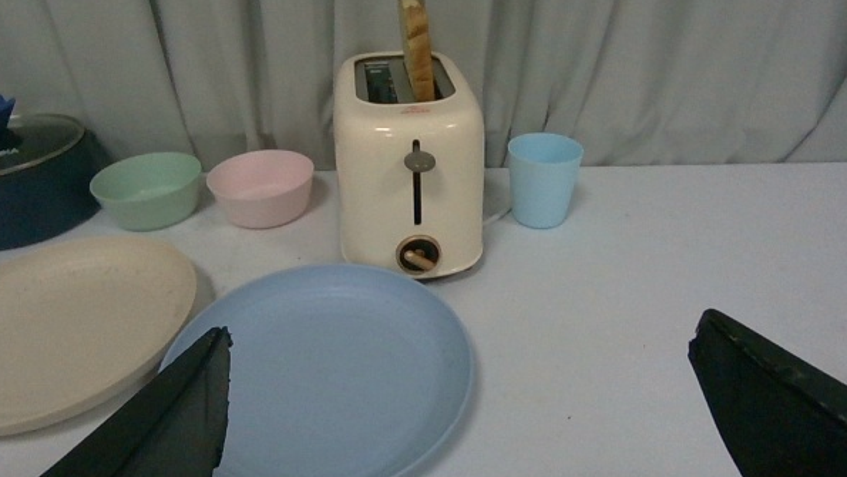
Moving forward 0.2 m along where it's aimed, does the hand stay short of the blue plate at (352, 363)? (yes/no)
Yes.
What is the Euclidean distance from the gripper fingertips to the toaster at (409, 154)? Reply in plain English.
Straight-line range from the fingertips to the toaster at (409, 154): 0.349 m.
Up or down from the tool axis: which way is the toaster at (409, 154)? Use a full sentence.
To aim directly at the toaster at (409, 154), the end effector must shift, in its own frame, down.
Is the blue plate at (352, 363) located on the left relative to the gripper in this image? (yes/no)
Yes.
